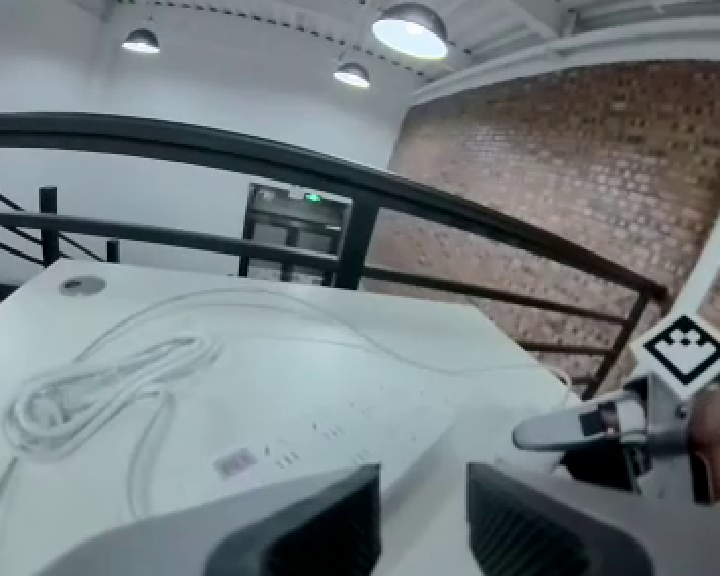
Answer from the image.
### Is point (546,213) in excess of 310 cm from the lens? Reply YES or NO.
NO

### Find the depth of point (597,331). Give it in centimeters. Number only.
145.2

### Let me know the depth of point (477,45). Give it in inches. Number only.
116.9

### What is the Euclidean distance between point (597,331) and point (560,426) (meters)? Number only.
1.751

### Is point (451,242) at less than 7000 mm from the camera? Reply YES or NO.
YES

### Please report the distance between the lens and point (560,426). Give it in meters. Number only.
0.200

